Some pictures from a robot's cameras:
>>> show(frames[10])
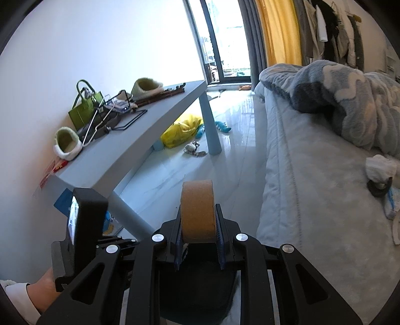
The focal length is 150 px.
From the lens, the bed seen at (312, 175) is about 0.177 m away.
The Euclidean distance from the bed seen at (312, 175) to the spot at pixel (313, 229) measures 0.085 m.
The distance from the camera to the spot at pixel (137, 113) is 0.492 m.
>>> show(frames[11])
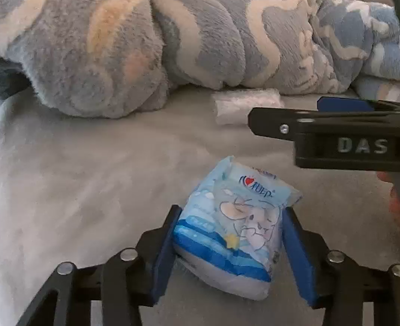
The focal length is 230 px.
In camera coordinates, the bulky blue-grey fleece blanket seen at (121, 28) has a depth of 0.122 m.
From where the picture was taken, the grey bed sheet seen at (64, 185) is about 0.135 m away.
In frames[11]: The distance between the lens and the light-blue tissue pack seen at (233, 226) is 0.104 m.
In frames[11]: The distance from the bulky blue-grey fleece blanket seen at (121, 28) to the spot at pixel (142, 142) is 0.087 m.
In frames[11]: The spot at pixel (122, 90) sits 0.158 m from the camera.
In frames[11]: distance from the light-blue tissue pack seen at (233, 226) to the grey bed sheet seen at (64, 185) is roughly 0.111 m
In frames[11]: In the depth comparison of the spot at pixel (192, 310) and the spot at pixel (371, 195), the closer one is the spot at pixel (192, 310).
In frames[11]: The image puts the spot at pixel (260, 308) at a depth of 0.100 m.
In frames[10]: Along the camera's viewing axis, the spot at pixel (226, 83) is 1.991 m out.
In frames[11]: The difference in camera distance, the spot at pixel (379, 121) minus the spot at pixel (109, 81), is -0.070 m.
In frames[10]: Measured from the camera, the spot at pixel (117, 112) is 0.506 m away.
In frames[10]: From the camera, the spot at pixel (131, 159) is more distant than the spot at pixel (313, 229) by 0.209 m.
